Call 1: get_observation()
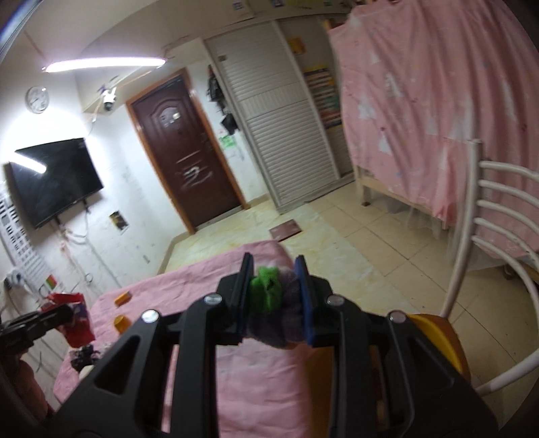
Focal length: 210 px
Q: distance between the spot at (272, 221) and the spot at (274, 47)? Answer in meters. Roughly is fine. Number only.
1.8
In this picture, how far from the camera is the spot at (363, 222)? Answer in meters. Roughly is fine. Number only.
1.5
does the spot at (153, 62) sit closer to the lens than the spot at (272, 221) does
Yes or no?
yes
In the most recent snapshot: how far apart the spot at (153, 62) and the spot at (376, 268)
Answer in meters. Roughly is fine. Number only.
2.3
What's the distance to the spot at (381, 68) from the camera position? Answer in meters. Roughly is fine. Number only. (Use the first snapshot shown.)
0.9
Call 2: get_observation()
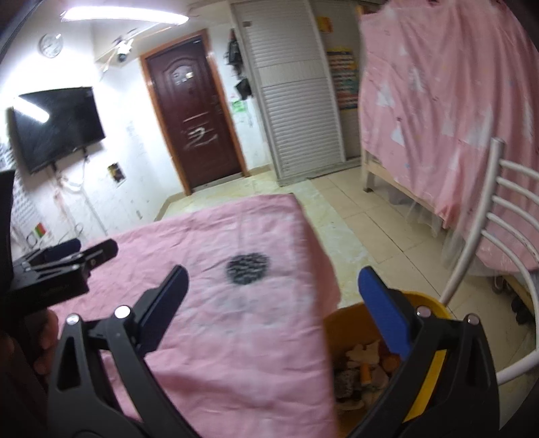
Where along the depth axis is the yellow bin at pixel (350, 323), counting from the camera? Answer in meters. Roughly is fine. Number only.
0.3
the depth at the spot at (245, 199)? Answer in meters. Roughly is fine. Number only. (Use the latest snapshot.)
0.4
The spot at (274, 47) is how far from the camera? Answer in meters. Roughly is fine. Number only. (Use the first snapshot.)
1.6
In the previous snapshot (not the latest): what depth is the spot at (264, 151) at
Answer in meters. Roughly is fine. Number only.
1.9
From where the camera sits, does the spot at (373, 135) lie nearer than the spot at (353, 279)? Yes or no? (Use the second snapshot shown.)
no
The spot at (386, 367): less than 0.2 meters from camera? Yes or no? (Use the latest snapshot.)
no
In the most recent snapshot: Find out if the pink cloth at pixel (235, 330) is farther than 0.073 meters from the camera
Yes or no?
yes
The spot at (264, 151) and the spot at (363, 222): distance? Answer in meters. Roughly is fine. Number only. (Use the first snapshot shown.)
1.1
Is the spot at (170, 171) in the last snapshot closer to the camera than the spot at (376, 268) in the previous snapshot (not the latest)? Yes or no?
no
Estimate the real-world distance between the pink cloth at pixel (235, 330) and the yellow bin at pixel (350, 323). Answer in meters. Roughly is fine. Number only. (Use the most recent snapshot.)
0.2
